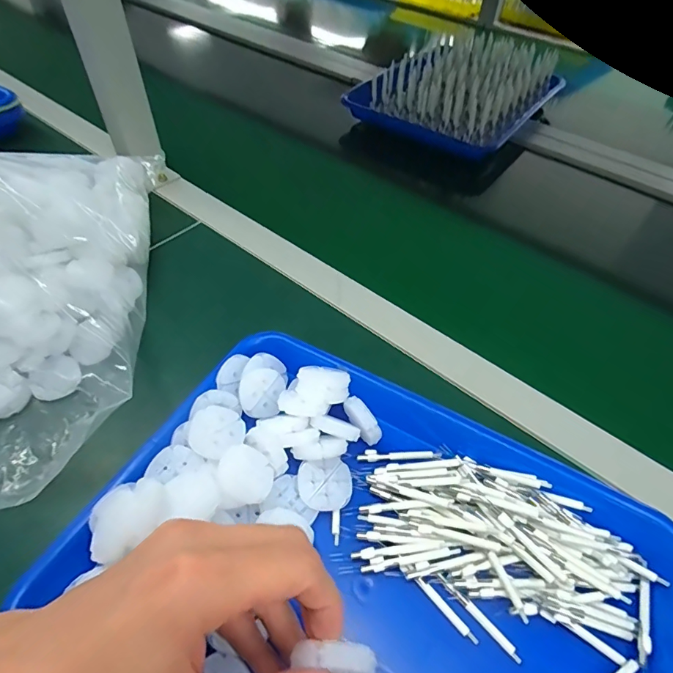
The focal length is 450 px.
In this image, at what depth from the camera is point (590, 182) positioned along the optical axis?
1.32 meters

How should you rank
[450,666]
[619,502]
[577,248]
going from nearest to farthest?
[450,666] < [619,502] < [577,248]

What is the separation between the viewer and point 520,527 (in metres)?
0.27

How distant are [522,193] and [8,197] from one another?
52.58 inches

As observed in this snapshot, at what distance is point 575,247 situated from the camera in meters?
1.49

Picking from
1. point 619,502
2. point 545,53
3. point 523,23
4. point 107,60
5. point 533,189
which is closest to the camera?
point 619,502

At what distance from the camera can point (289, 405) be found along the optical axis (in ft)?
1.00

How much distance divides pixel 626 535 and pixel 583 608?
5.5 centimetres

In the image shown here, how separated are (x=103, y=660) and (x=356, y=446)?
191mm

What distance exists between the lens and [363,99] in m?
0.65

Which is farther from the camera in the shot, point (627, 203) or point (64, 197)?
point (627, 203)

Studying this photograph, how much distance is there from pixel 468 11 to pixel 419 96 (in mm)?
612

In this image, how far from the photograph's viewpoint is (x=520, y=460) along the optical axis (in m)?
0.31

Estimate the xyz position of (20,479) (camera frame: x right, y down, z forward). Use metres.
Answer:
(-0.215, 0.098, 0.304)

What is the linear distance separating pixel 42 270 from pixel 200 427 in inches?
8.61

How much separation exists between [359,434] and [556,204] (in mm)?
1345

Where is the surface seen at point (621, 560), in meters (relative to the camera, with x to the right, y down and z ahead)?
(0.169, 0.133, 0.266)

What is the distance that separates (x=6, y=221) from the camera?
0.37m

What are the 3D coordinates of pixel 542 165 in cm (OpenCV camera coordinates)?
(59.4, -49.5, 129.1)

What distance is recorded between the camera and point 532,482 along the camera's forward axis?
28.8 cm

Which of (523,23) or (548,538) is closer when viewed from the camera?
(548,538)

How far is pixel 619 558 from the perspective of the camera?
0.27 m
